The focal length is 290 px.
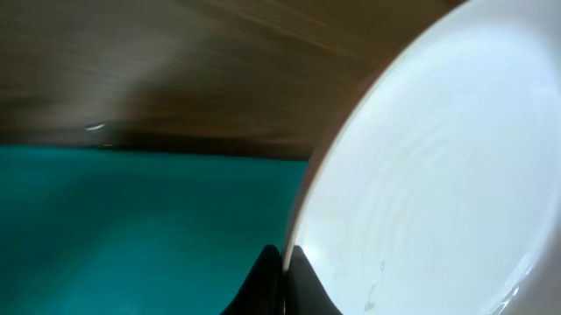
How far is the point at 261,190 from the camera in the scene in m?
0.28

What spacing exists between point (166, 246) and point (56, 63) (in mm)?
147

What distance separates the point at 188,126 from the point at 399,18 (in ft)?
1.10

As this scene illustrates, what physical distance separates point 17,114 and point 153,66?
0.09m

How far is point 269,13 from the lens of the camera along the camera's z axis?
0.862 feet

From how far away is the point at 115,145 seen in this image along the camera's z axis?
19.7cm

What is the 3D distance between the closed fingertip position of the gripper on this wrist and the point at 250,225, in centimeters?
18.5

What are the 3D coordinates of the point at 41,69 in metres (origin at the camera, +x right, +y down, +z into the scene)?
(-0.144, -0.053, 0.169)

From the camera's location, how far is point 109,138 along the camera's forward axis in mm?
195

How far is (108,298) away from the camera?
0.20m

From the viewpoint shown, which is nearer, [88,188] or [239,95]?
[88,188]

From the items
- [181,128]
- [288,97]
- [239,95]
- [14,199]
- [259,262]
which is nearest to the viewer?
[259,262]

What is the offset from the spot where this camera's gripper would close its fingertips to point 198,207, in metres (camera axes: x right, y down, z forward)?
(-0.069, 0.008, 0.144)

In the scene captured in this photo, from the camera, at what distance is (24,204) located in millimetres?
169

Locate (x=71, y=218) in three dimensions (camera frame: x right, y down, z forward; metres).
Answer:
(-0.138, 0.039, 0.185)

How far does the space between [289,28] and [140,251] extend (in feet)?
0.78

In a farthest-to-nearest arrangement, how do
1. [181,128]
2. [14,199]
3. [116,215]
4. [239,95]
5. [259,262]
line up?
[239,95] > [181,128] > [116,215] > [14,199] > [259,262]

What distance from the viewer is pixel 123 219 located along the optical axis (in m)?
0.20

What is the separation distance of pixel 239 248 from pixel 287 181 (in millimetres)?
81

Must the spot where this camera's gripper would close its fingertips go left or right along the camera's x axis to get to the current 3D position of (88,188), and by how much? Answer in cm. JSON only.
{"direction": "left", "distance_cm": 12.9}

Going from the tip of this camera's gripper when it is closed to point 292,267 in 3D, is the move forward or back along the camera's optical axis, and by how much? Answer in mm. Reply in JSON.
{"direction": "back", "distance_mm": 20}

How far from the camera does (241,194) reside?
265mm

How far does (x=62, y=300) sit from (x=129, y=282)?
4.0 centimetres

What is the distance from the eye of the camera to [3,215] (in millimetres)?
164

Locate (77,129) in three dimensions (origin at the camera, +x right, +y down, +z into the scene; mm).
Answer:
(-133, -18, 183)

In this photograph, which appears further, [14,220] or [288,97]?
[288,97]

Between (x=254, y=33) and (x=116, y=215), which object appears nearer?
(x=116, y=215)
